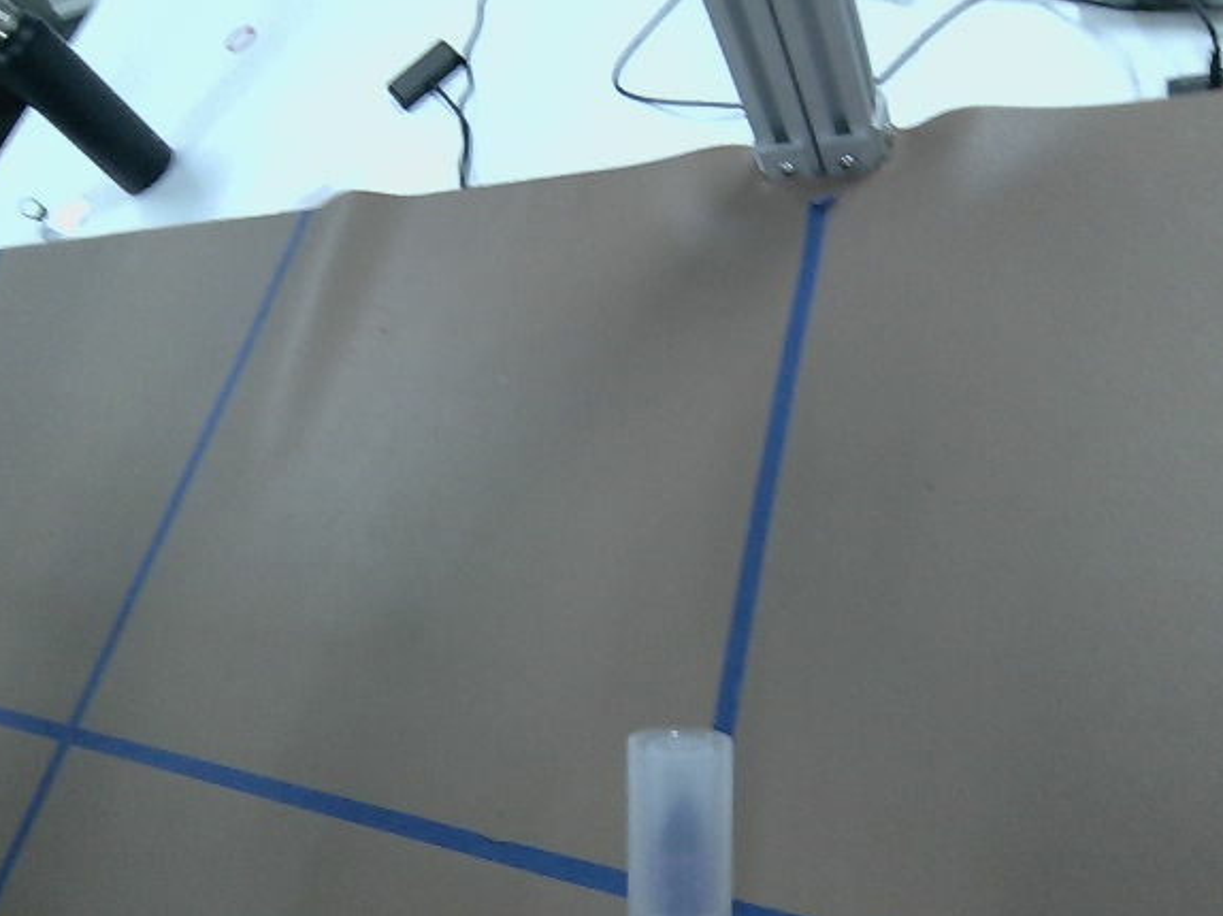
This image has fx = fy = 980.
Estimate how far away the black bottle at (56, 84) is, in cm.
99.5
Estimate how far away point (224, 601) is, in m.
0.581
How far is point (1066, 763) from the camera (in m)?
0.357
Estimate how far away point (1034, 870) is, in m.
0.345
